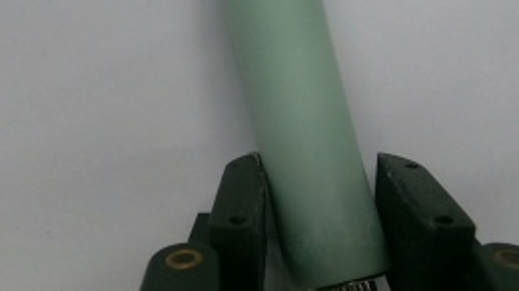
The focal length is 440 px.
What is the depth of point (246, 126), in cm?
11.3
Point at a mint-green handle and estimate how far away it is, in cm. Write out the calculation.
Pixel: (330, 228)
Opposite edges: (251, 111), (340, 89)
Apparent size = √((340 - 251)² + (111 - 89)²) = 92 px
Physical size ≈ 1.8 cm
Distance from the camera = focal length · physical size / apparent size = 440 · 1.8 / 92 = 8.6 cm
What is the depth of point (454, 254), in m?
0.069
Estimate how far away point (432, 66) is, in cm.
11.9
